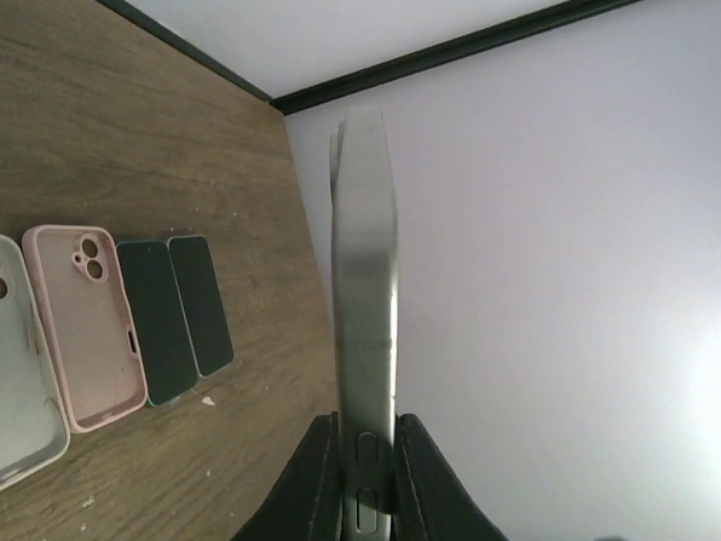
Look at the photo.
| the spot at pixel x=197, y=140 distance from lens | 580 mm. |
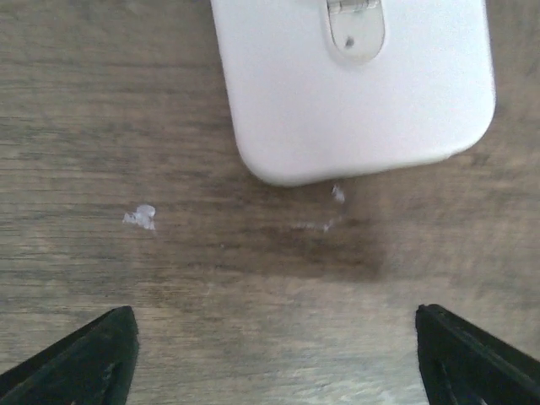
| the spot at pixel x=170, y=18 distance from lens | 100 mm. |
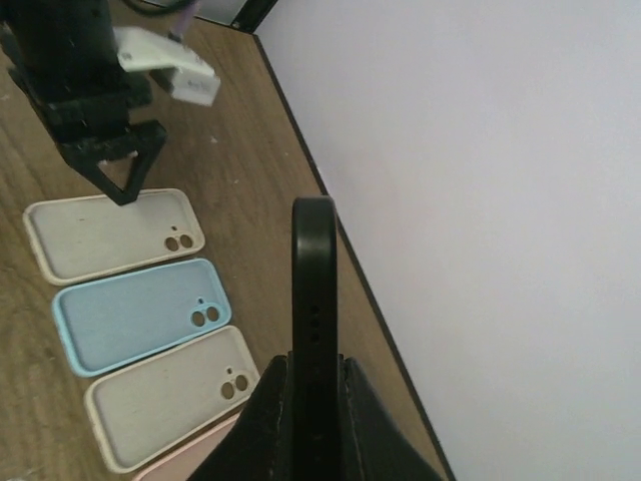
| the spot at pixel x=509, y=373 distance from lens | 512 mm. |
